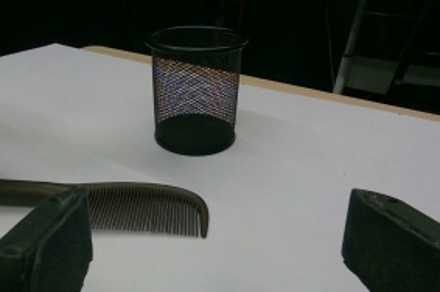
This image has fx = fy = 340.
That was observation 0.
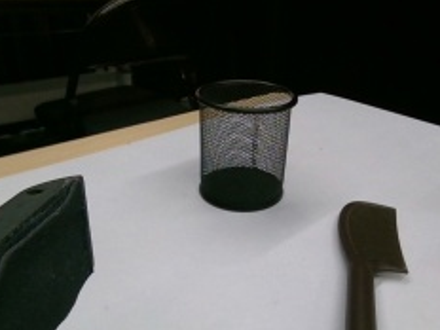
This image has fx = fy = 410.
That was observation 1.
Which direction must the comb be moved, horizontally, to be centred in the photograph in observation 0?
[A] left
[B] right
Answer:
B
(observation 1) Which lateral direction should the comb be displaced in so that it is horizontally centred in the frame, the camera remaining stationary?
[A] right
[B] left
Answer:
B
